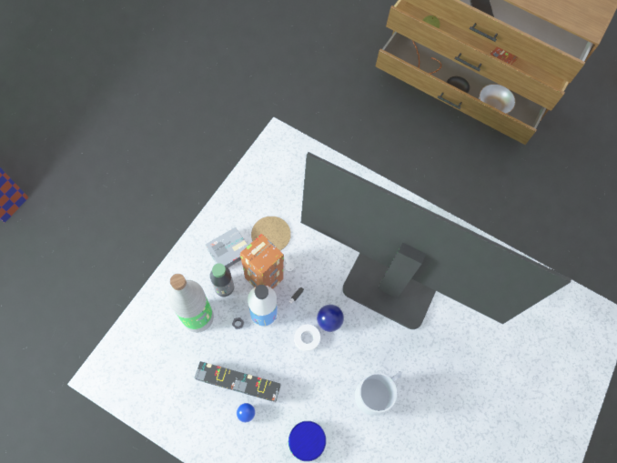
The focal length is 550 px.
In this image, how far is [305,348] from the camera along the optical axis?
4.374 feet

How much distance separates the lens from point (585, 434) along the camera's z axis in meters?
1.305

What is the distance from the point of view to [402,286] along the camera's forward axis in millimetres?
1314

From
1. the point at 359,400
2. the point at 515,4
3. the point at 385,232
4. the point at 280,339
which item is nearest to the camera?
the point at 385,232

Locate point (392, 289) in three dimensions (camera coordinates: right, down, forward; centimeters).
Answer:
(20.8, 14.4, 136.2)

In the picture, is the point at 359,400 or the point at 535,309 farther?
the point at 535,309

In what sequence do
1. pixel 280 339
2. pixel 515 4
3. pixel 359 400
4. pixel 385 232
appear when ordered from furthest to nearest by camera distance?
pixel 515 4
pixel 280 339
pixel 359 400
pixel 385 232

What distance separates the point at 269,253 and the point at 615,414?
1.534m

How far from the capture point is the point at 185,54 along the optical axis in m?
2.497

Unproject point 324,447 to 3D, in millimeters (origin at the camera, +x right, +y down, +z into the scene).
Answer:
(36, 481, 1239)

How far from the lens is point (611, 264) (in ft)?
7.224

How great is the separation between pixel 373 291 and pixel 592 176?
1489 millimetres

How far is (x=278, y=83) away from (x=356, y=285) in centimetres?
134.9

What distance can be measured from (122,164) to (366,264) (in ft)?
4.221

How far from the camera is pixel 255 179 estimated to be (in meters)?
1.522

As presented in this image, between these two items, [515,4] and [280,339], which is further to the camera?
[515,4]

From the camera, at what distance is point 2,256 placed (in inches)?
82.64

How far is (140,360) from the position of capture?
132.5 cm

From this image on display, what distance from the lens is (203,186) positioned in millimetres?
2247

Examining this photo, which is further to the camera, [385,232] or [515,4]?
[515,4]

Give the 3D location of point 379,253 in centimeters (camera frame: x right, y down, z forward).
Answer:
(16.6, 5.1, 127.9)

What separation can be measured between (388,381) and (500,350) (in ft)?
1.036

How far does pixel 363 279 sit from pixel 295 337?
0.230m
